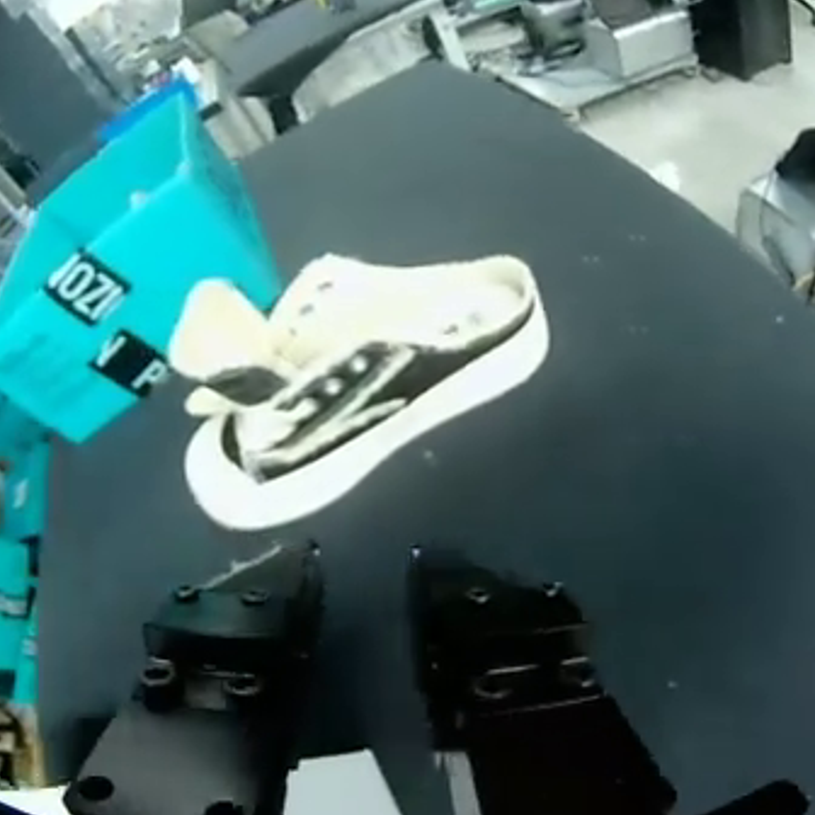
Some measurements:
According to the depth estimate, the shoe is 25.9 centimetres from the camera.
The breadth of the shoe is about 13.1 centimetres.
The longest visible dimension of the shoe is 23.4 centimetres.
